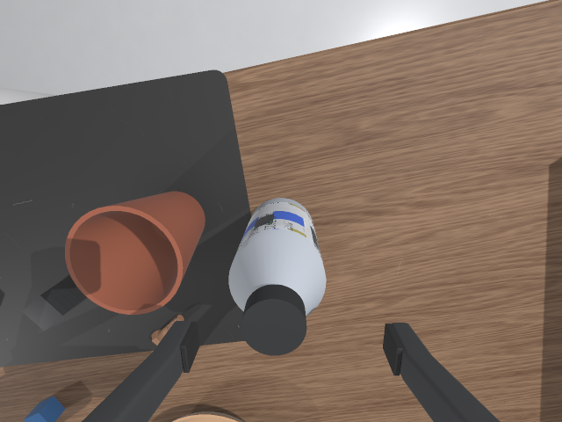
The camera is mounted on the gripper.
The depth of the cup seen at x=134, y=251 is 238 millimetres.
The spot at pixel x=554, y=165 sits 249 millimetres from the camera.
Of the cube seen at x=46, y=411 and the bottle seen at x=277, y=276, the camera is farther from the cube.
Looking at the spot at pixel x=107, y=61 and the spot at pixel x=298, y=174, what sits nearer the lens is the spot at pixel x=298, y=174.
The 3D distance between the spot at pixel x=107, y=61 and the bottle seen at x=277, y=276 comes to 1118 millimetres.
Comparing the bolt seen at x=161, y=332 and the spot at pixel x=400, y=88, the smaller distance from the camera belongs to the spot at pixel x=400, y=88.
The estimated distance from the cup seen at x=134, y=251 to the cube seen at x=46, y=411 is 232 millimetres.
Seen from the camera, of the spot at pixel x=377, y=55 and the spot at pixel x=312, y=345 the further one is the spot at pixel x=312, y=345.
